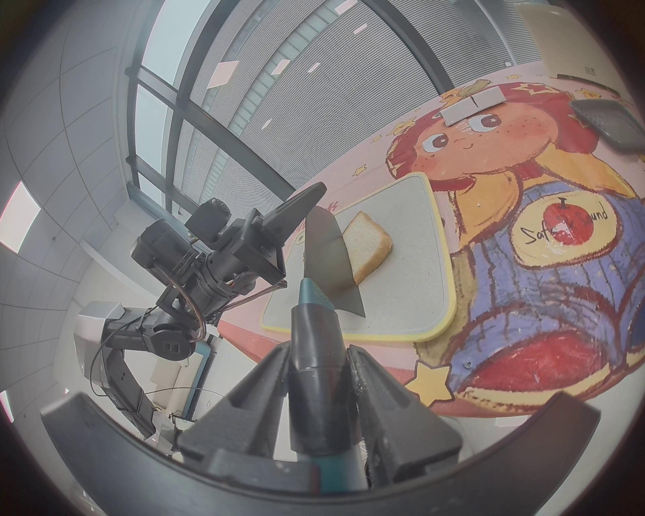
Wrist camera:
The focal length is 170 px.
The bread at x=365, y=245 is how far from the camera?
~16.7 centimetres.
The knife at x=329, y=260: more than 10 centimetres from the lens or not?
Yes.
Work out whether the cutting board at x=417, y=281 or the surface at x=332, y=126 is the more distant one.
The surface at x=332, y=126.
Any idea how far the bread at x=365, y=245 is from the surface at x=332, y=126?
~130.6 centimetres.
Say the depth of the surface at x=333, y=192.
~36.9 centimetres.
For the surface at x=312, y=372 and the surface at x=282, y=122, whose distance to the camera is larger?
The surface at x=282, y=122.
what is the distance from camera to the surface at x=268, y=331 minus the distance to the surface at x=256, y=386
~17.2 centimetres.
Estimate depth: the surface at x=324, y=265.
~14.5 centimetres.
